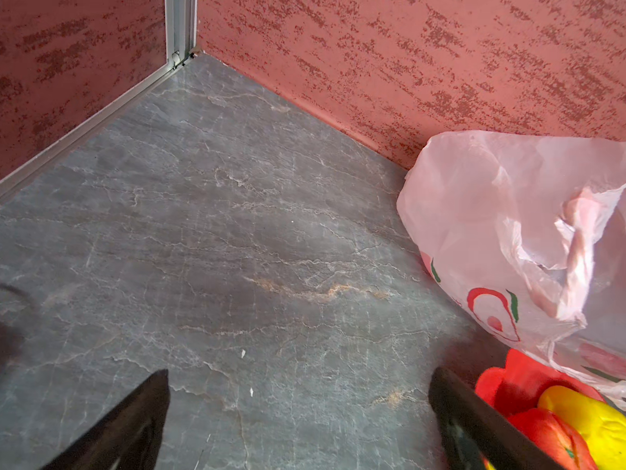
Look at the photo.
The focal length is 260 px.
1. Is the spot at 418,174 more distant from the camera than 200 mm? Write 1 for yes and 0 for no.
1
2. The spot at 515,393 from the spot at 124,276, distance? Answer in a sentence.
I'd say 406 mm.
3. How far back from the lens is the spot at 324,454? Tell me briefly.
Approximately 218 mm.
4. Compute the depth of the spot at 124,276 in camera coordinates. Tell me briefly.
220 mm, roughly.
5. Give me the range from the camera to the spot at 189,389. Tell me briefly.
Maybe 201 mm.
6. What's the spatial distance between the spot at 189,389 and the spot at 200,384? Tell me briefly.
~8 mm
